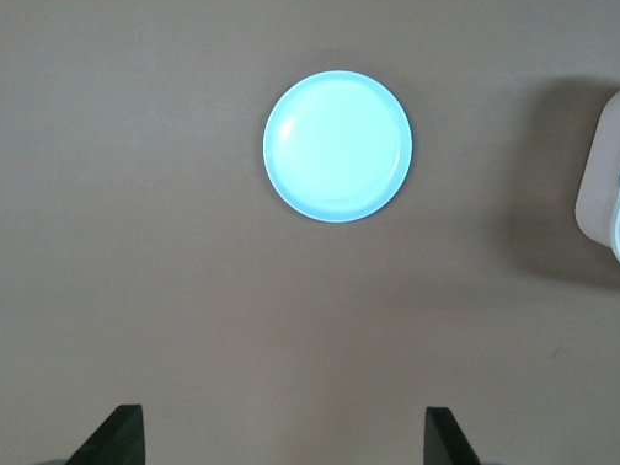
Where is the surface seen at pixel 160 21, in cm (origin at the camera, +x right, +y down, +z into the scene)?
(-18.7, -26.3, 60.5)

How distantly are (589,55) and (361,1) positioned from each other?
11.39 inches

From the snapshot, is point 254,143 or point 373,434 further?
point 373,434

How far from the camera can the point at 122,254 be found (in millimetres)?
655

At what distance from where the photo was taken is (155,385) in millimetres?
684

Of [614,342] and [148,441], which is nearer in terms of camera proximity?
[614,342]

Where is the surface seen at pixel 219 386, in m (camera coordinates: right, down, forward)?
(-0.131, 0.224, 0.680)

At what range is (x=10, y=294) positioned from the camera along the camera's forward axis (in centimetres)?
67.1

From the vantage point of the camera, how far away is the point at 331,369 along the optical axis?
2.193ft

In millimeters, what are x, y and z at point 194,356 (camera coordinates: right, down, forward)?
(-164, 177, 674)

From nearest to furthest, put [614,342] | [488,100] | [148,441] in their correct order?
[488,100], [614,342], [148,441]

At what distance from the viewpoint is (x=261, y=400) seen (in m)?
0.68

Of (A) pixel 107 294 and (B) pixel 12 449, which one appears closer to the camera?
(A) pixel 107 294

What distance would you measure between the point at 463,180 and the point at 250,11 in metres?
0.34

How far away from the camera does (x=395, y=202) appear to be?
628 millimetres

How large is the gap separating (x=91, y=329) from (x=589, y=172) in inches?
27.36

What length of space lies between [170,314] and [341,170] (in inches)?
12.20

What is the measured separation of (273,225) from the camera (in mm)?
640

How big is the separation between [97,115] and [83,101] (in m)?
0.03

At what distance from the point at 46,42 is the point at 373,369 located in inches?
24.05

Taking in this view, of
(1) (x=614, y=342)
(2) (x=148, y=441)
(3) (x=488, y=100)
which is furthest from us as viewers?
(2) (x=148, y=441)

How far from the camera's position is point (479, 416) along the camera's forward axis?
26.41 inches

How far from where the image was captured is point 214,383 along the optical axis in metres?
0.68
